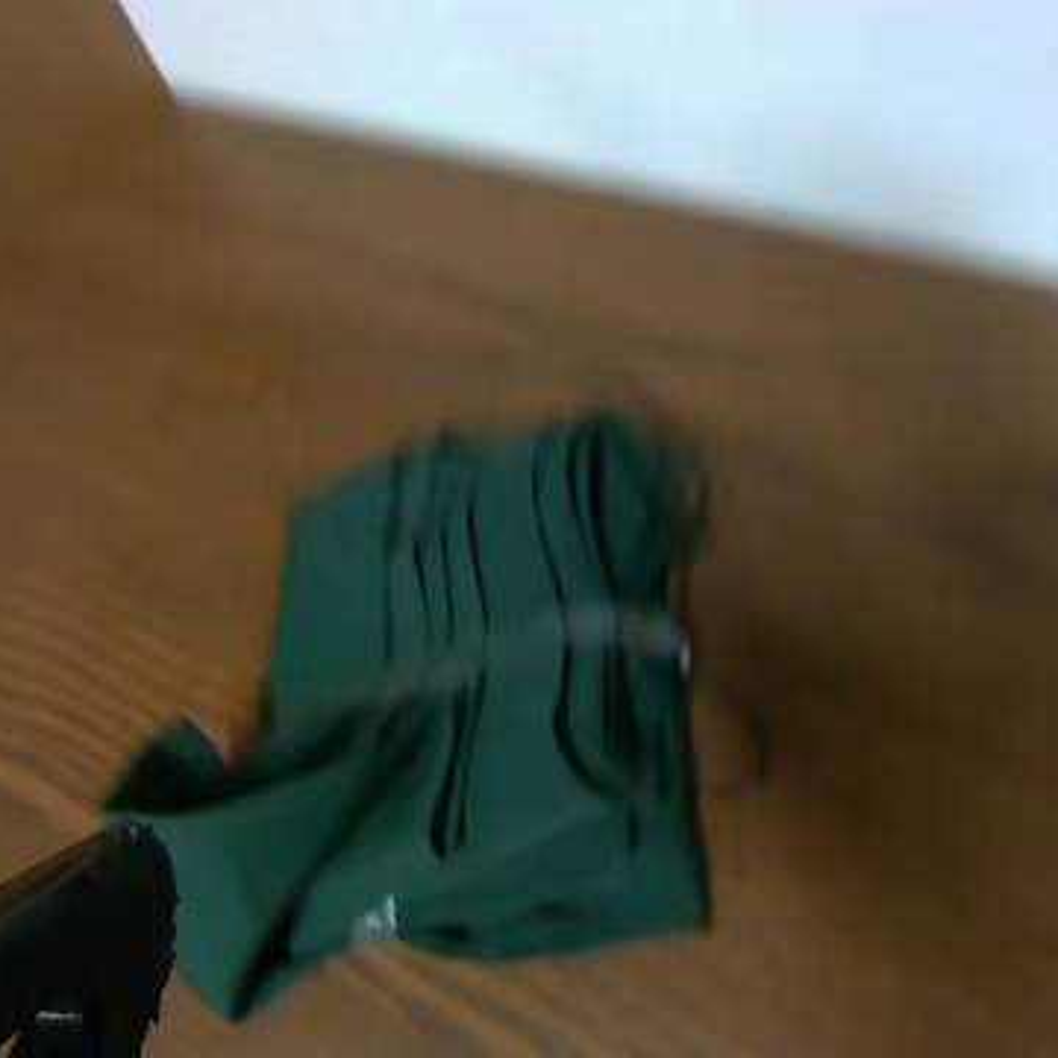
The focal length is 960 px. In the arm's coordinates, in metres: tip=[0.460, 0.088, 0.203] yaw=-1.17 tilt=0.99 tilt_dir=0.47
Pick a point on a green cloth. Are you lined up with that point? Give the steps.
Green cloth: pixel (454, 812)
Where the gripper would land if lowered straight down: (677, 1016)
Gap right in the image ≈ -0.060 m
Gap up in the image ≈ 0.048 m
Image right, in the arm's axes = (cos(yaw), sin(yaw)) = (cos(-1.17), sin(-1.17)) = (0.390, -0.921)
Image up, in the arm's axes = (-sin(yaw), cos(yaw)) = (0.921, 0.390)
Move = gap right · image right + gap up · image up = -0.060 · (0.390, -0.921) + 0.048 · (0.921, 0.390) = (0.021, 0.074) m
Goal = tip + move = (0.460, 0.088) + (0.021, 0.074) = (0.481, 0.162) m
Length of the move = √(0.021² + 0.074²) = 0.077 m
Lined up (within 0.02 m)? 0.077 ≥ 0.02, so no
